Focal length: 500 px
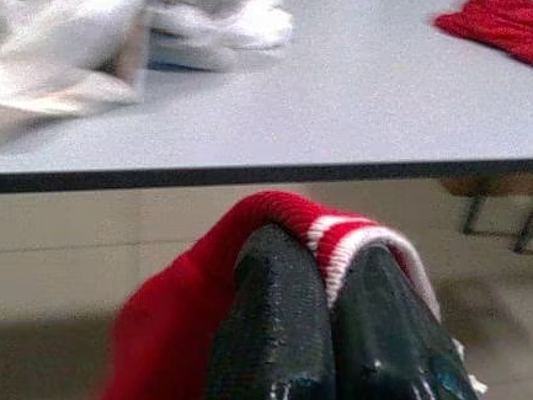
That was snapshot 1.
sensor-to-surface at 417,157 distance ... 37.4 centimeters
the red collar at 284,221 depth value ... 8.3 centimeters
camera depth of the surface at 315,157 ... 35.9 centimeters
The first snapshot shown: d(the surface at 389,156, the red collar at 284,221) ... 30.4 centimeters
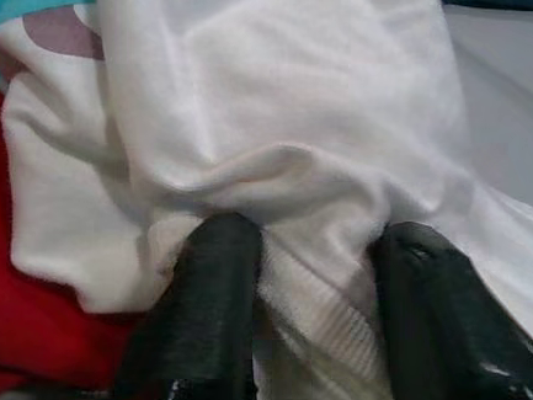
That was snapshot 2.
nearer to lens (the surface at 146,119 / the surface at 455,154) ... the surface at 146,119
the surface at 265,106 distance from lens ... 10.5 centimeters
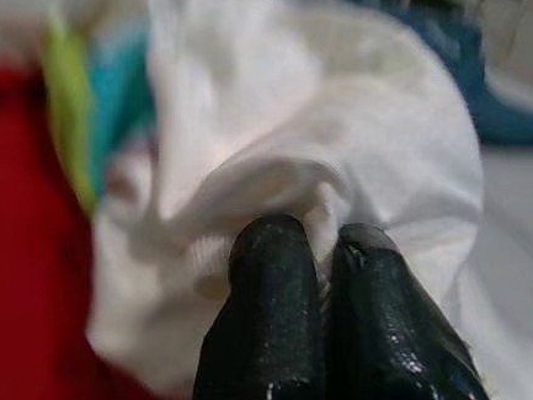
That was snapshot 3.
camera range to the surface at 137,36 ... 16.5 centimeters
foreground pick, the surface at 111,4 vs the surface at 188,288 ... the surface at 188,288
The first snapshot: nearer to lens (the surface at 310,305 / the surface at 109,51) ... the surface at 310,305
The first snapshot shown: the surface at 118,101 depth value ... 38.0 centimeters
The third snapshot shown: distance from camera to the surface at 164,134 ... 12.4 centimeters
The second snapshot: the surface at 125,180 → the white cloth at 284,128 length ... 3.5 centimeters
